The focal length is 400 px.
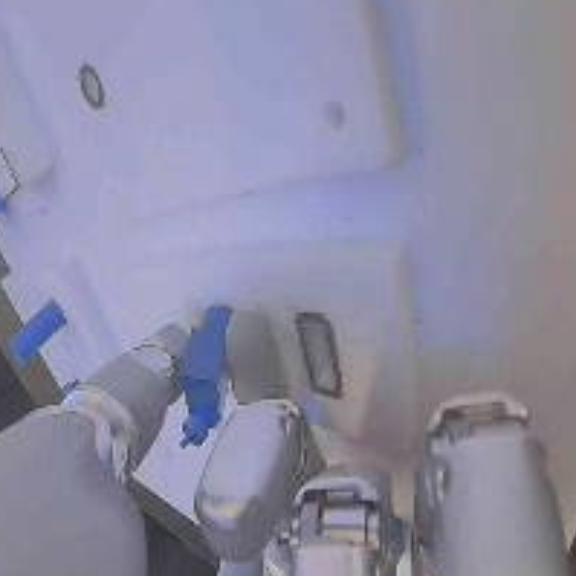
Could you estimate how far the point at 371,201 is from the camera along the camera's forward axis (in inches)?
3.67

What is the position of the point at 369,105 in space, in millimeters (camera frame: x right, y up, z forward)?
(16, 29, 77)

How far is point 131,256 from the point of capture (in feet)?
0.533

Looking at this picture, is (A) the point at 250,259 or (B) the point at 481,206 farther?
(A) the point at 250,259

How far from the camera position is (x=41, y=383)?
17.50 inches

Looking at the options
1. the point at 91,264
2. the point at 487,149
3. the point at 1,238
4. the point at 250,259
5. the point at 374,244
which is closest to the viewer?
the point at 487,149

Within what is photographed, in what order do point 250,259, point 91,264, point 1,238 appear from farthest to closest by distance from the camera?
point 1,238 > point 91,264 > point 250,259

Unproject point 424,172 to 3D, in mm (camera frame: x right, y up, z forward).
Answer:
(29, 20, 84)

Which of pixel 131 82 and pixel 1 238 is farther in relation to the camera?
pixel 1 238

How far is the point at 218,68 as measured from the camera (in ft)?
0.299

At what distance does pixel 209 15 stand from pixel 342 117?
3.6 cm

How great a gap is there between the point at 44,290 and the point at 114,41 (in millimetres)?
166

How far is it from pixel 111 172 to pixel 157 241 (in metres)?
0.028

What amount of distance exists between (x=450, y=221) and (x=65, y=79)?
0.415 ft

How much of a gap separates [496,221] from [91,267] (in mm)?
184

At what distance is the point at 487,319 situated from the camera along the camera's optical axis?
87 millimetres

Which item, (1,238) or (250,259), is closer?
(250,259)

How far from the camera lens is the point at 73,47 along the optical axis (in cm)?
11.4

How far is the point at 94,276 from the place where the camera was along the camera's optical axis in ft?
0.633

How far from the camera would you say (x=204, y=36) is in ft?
0.291

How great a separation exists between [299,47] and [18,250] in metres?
0.263

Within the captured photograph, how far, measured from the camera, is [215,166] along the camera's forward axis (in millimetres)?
105

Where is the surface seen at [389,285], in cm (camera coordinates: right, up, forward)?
(2.3, 0.1, 9.2)
